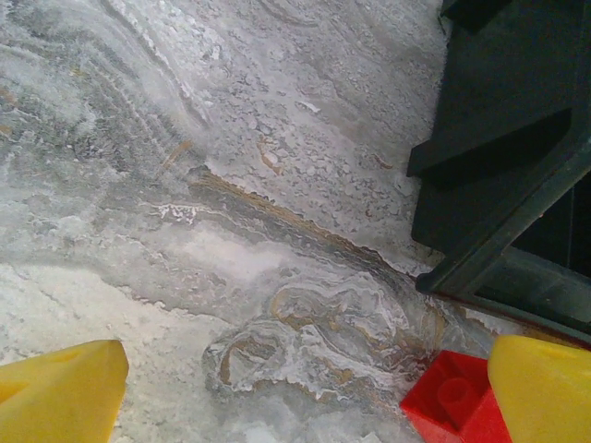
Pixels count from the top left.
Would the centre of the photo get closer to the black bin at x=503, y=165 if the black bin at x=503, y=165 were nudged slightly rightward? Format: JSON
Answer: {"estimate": "no"}
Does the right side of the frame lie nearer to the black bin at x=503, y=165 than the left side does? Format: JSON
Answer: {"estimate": "yes"}
